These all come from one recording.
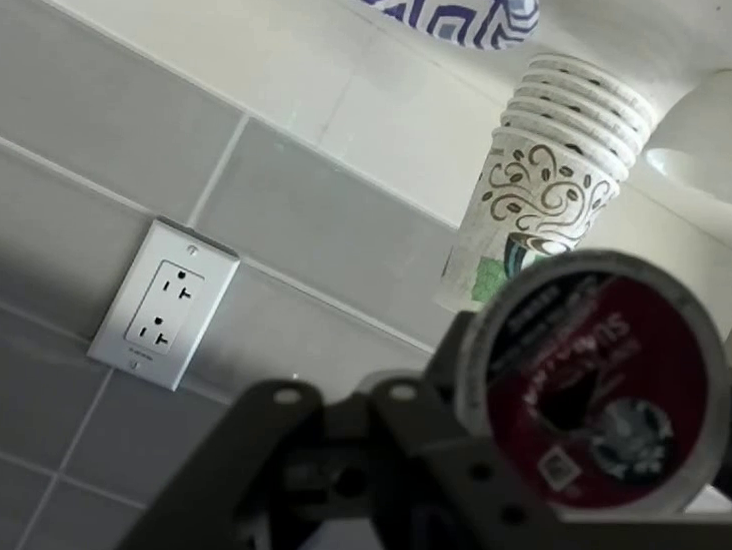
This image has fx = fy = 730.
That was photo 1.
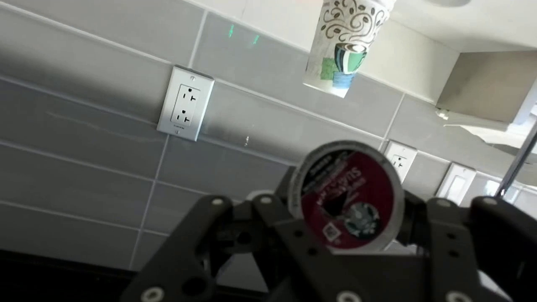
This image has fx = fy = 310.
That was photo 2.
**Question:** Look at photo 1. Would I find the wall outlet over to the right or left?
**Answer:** left

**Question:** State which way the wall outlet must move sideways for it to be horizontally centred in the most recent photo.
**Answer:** right

